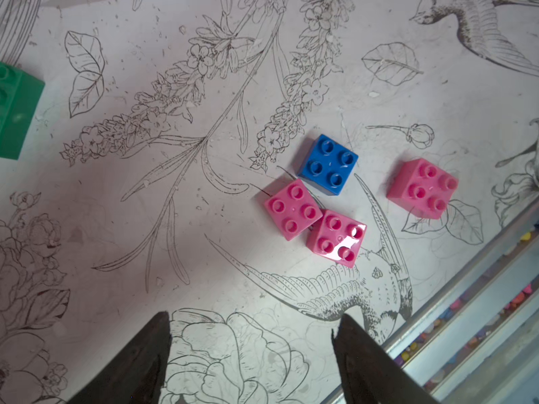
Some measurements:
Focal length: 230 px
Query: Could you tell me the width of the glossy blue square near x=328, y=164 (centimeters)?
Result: Close to 3.3 cm.
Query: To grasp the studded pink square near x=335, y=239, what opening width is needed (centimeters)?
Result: Maybe 3.8 cm.
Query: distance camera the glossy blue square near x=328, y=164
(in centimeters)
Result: 16.6 cm from the camera.
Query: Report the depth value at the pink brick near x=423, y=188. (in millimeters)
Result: About 162 mm.
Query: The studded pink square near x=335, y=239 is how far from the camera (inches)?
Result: It's 6.7 in away.
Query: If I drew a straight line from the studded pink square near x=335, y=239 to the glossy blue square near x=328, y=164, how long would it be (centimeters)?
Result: Around 5.3 cm.
